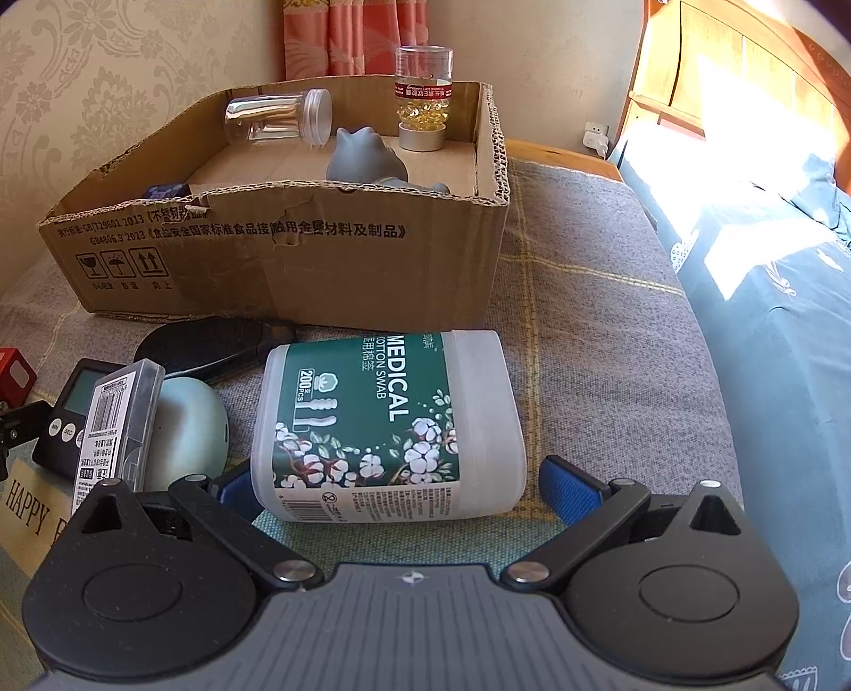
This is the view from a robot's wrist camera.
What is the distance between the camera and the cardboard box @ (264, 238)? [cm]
14.5
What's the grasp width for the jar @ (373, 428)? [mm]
81
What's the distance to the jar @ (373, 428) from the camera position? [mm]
116
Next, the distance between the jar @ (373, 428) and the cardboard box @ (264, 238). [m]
0.089
